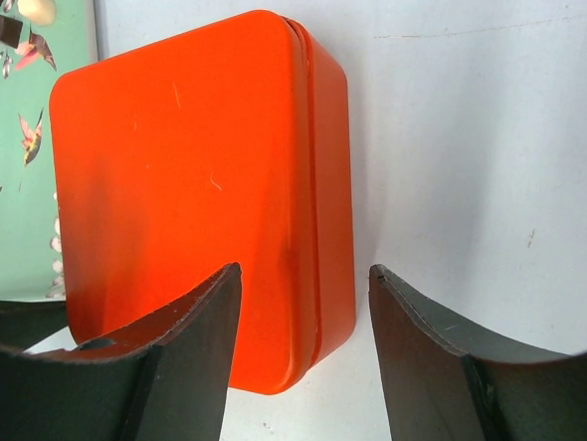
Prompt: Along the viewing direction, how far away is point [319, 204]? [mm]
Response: 193

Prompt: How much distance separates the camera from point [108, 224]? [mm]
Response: 235

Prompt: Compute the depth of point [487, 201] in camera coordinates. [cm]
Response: 19.7

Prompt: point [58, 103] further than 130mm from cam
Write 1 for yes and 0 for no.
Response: 1

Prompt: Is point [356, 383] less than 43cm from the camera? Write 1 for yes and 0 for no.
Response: 1

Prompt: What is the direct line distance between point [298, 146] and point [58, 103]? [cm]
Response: 18.1

